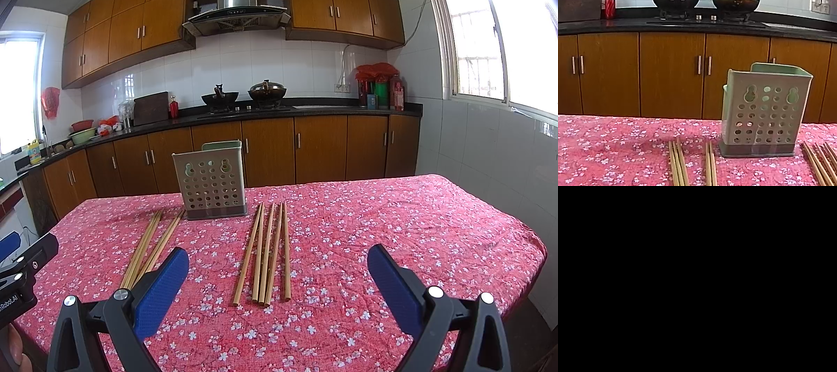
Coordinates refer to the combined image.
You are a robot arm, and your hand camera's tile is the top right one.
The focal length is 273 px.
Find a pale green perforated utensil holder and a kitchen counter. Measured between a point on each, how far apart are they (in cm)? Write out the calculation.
Pale green perforated utensil holder: pixel (763, 113), depth ≈ 41.6 cm
Kitchen counter: pixel (687, 24), depth ≈ 155.2 cm
Offset across the image ≈ 56.3 cm
Depth offset = 155.2 - 41.6 = 113.6 cm
Straight-line distance = sqrt(offset across the image^2 + depth offset^2) = sqrt(56.3^2 + 113.6^2) = 126.8 cm
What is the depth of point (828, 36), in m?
1.511
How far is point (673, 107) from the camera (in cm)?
170.1
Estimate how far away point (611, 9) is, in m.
1.931
